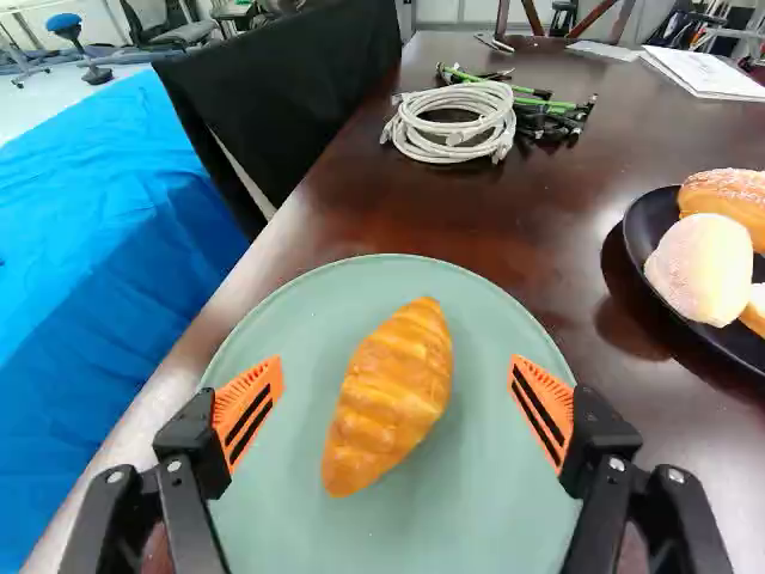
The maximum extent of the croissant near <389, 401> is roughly 0.131 metres.
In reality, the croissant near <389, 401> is 0.063 metres wide.
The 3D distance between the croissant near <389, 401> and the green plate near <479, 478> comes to 0.074 metres.
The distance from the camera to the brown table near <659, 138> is 0.421 metres.
